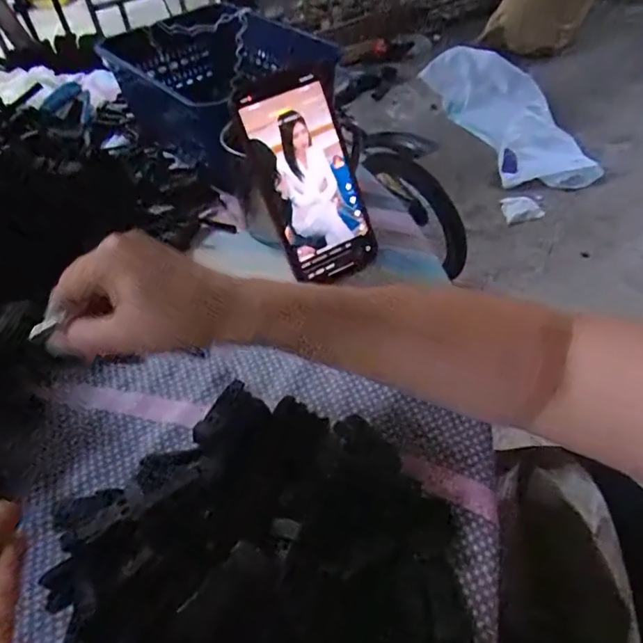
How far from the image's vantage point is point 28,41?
220.5 centimetres

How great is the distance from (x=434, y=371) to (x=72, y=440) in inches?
9.57

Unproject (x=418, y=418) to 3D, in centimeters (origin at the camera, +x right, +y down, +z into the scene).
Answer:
(6.3, 6.3, 35.3)

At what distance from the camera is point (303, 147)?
417 millimetres

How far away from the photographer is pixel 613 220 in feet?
5.66

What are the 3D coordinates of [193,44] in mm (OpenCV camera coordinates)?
(-157, -341, 670)

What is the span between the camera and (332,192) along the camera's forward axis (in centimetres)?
43.1

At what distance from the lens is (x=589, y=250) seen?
1.67 m

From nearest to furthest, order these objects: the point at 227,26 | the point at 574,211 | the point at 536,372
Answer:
the point at 536,372, the point at 227,26, the point at 574,211

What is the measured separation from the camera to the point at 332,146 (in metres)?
0.42

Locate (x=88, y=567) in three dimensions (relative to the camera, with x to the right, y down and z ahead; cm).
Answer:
(-11.5, 12.1, 26.8)

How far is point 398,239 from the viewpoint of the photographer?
475 millimetres

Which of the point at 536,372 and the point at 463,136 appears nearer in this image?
the point at 536,372

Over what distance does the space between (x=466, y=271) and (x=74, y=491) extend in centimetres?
152.2

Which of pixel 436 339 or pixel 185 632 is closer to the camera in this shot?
pixel 185 632

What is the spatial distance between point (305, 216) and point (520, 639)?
0.42 m

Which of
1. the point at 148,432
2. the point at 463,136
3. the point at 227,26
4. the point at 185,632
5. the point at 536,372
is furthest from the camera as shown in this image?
the point at 463,136

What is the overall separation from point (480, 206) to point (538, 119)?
1.732 ft

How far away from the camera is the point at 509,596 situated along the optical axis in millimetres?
512

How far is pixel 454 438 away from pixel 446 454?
0.042 feet

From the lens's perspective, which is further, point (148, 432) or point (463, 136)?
point (463, 136)

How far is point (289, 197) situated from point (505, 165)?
1.71m

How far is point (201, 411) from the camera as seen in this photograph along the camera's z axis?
1.214 feet
